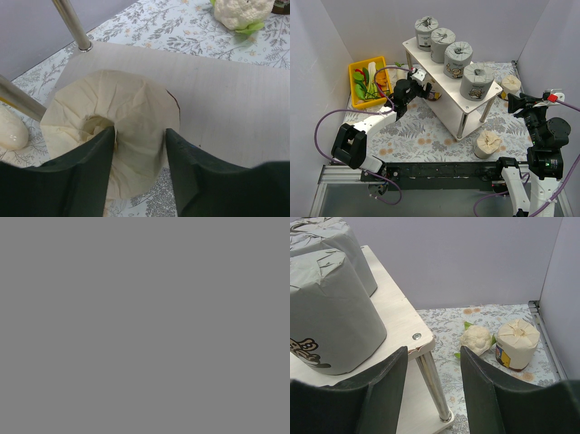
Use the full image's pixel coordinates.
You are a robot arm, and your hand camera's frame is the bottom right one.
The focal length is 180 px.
How much left-right adjustment before the fingers are lined up with the cauliflower located at column 476, row 338? Answer in inches.
=> right by 5.0 inches
gripper pushed 8 inches where it points... still short of the cauliflower located at column 476, row 338? Return a boolean.
=> true
